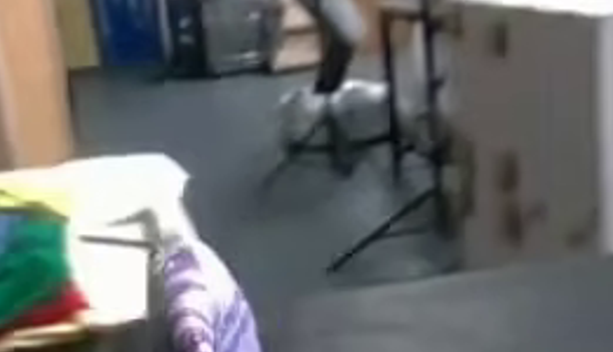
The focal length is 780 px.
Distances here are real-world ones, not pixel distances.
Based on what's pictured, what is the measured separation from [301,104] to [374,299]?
350.6 centimetres

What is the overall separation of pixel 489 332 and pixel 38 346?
14.67 inches

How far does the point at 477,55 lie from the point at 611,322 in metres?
1.342

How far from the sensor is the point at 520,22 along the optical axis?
5.389ft

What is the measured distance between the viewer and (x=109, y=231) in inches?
35.69

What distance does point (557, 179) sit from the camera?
1633 mm

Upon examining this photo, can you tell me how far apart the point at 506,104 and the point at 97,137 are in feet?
11.701

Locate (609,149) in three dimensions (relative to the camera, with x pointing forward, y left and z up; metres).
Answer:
(1.451, -0.512, 0.045)

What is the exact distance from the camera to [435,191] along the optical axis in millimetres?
2810

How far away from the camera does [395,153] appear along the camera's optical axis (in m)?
3.658

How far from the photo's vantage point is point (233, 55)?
6.346 m

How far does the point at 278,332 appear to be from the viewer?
63.9 cm

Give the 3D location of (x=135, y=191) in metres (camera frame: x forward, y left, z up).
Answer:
(1.067, 0.243, -0.021)

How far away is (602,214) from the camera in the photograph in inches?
58.90

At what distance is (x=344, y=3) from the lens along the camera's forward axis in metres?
3.757

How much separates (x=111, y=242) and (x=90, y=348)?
0.833 ft

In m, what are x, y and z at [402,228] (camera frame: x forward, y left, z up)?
(2.900, -0.332, -0.193)
